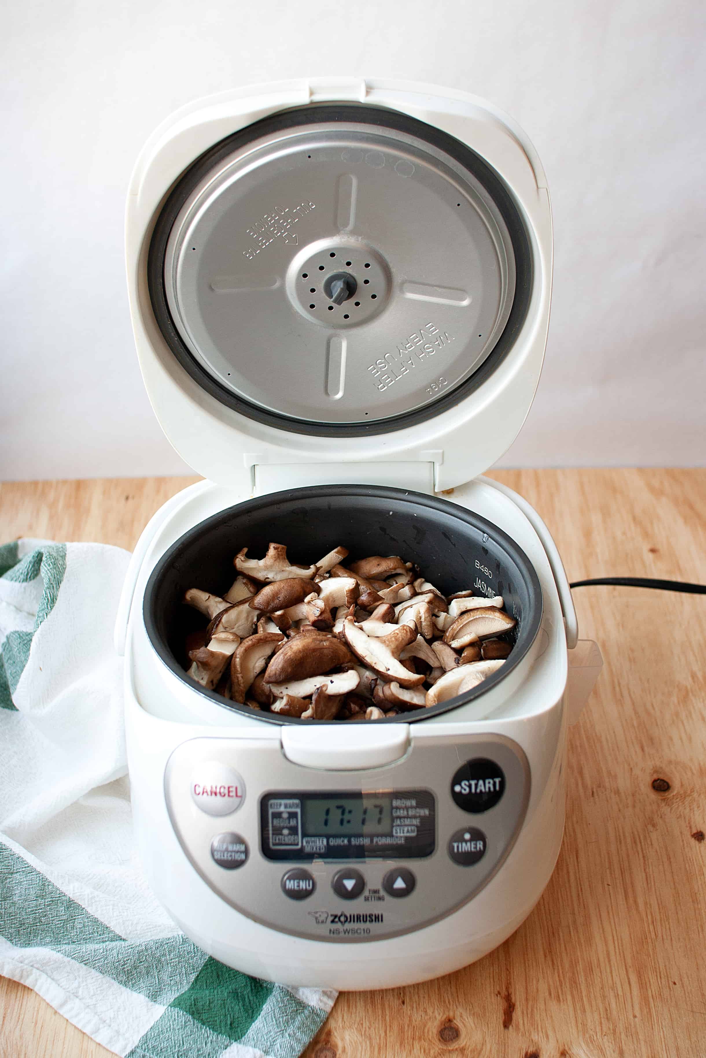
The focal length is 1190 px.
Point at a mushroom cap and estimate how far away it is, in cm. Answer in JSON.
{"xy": [317, 681], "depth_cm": 61.5}
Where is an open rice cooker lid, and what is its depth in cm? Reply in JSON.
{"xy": [340, 278], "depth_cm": 62.9}
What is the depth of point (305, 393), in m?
0.673
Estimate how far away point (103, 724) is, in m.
0.752
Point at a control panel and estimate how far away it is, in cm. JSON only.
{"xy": [348, 831], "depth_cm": 54.5}
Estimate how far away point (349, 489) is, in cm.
69.2
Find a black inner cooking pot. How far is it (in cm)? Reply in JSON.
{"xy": [363, 535], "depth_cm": 71.3}
